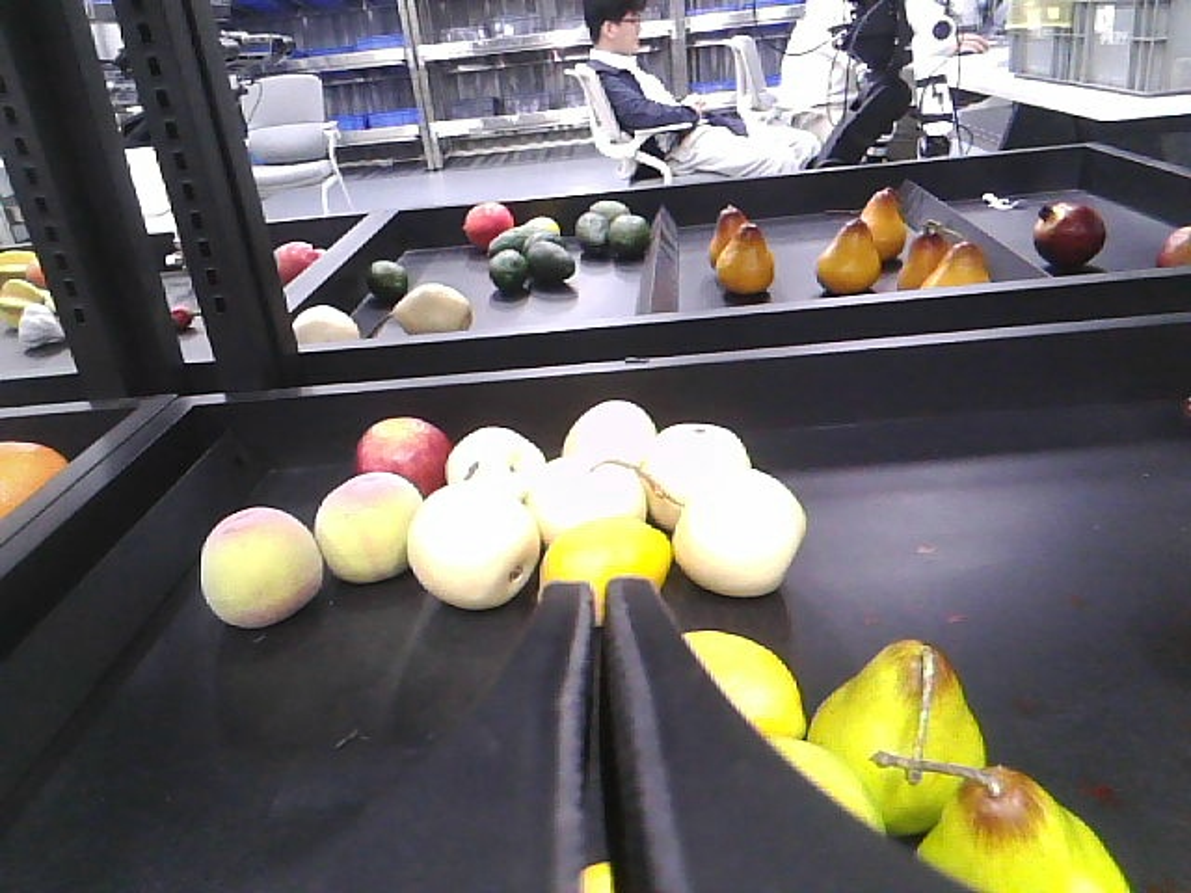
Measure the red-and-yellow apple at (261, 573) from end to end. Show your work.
Actual span ~ 7.7 cm
Edges: (239, 513), (279, 621)
Span in pixels = sqrt((279 - 239)**2 + (621 - 513)**2) = 115 px
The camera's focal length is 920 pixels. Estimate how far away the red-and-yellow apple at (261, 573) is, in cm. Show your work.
Distance = focal length * actual span / span in pixels = 920 * 7.7 / 115 = 61.6 cm
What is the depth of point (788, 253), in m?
1.328
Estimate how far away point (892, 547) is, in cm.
62.4
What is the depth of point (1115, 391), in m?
0.789
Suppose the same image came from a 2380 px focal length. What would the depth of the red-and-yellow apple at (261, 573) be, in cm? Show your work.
Distance = focal length * actual span / span in pixels = 2380 * 7.7 / 115 = 159.4 cm
